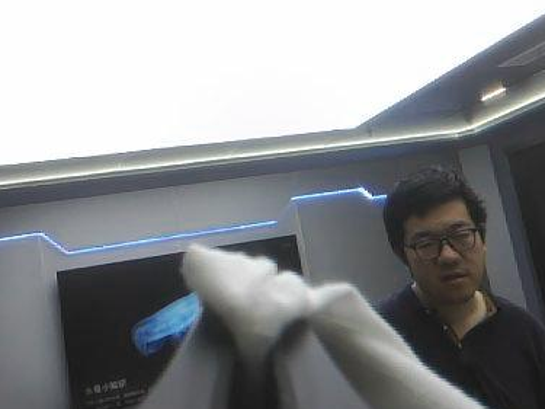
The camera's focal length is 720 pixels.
Compute the norm of the vector from point (16, 219) to point (114, 194). Measure in feet.
2.0 ft
Please report the distance between the lens and point (374, 143). Measure in feet.
16.1 ft
What's the camera depth reading for point (114, 194)? Measure in feet.
15.2 ft
Distance between point (215, 370) and point (73, 396) please
Measure in feet.
14.0 ft
